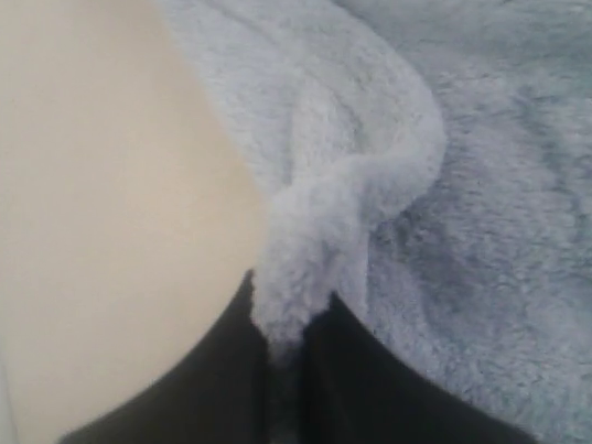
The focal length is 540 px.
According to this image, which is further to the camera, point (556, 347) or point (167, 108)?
point (167, 108)

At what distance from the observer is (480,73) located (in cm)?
13.2

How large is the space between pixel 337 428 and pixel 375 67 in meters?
0.108

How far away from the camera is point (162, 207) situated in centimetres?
25.3

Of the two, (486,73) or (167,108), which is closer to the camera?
(486,73)

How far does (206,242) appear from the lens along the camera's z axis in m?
0.231

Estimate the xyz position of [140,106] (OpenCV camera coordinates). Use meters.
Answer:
(-0.075, -0.056, 0.259)

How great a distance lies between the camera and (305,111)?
0.161 m

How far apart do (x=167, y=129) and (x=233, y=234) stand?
0.064 m

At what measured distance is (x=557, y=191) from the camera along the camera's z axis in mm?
120

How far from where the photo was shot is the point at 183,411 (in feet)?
0.210

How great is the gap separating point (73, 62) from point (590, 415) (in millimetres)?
297

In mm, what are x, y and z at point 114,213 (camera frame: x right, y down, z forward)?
(-97, -5, 287)

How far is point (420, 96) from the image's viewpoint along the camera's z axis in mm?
138

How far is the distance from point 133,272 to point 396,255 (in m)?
0.174

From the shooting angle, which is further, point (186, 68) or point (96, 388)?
point (96, 388)

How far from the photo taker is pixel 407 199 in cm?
14.0

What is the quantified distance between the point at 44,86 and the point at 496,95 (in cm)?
30.0

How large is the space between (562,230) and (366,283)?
50 mm

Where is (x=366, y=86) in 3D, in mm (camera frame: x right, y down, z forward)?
(19, -37, 147)

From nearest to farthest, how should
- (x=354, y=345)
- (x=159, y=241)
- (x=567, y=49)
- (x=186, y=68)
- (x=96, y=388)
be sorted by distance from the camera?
1. (x=354, y=345)
2. (x=567, y=49)
3. (x=186, y=68)
4. (x=159, y=241)
5. (x=96, y=388)

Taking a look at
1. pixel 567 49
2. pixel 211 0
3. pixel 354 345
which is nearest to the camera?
pixel 354 345

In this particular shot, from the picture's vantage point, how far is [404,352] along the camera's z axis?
146 mm
